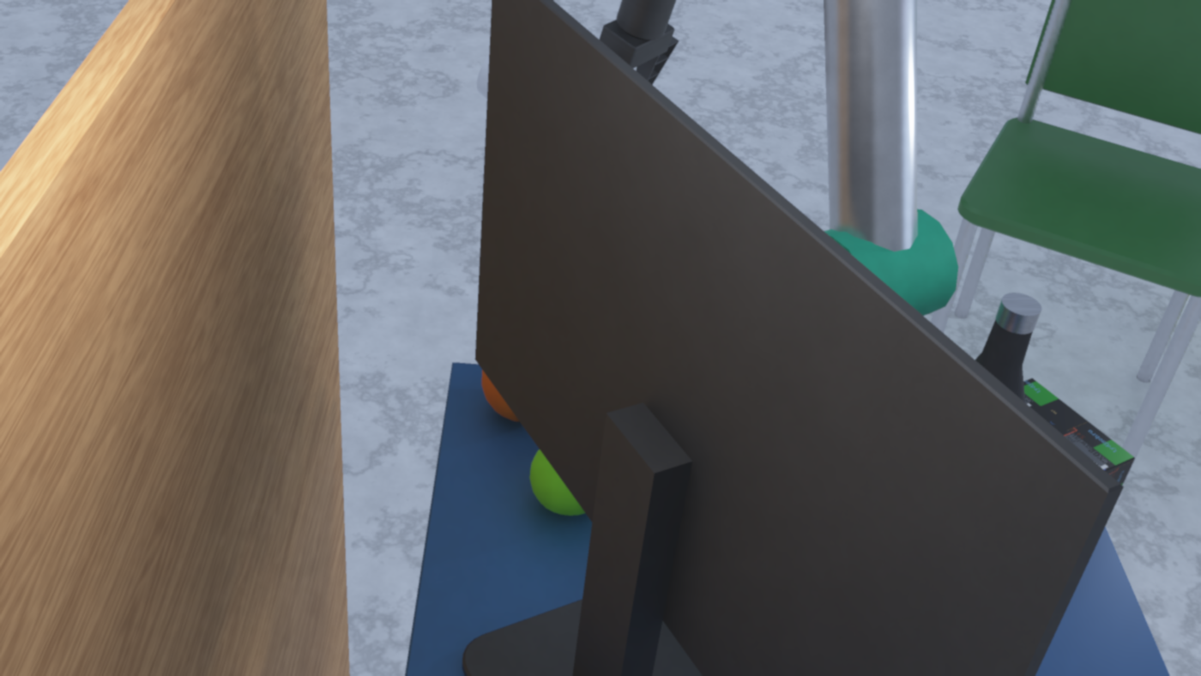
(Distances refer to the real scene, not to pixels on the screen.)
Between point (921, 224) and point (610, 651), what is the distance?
1.520 ft

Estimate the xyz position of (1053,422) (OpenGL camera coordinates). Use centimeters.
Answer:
(38.8, -7.2, -110.0)

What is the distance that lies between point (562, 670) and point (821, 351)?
43.3cm

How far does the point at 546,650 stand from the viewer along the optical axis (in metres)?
0.944

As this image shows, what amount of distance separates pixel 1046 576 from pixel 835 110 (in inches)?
23.12

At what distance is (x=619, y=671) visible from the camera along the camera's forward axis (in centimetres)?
81.5

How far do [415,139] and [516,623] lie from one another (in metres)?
2.278

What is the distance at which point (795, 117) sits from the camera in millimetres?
3383

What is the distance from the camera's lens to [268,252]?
0.866 meters

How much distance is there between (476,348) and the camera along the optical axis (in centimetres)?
98.7

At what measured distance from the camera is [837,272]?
567 millimetres

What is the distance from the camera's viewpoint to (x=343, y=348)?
95.66 inches

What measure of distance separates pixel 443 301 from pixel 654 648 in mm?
1819

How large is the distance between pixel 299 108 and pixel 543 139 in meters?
0.235

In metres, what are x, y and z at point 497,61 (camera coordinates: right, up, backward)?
(-0.066, 0.179, -0.833)

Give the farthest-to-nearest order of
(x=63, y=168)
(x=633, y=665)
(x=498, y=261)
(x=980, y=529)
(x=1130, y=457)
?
1. (x=1130, y=457)
2. (x=498, y=261)
3. (x=633, y=665)
4. (x=980, y=529)
5. (x=63, y=168)

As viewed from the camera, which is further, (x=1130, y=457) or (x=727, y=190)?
(x=1130, y=457)

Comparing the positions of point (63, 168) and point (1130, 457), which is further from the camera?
point (1130, 457)

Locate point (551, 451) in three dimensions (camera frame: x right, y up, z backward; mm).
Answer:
(-35, -80, -902)

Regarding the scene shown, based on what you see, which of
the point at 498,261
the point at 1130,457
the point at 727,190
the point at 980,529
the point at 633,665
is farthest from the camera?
the point at 1130,457

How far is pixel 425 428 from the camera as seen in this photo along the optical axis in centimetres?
227.2

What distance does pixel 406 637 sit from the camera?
1.900 metres
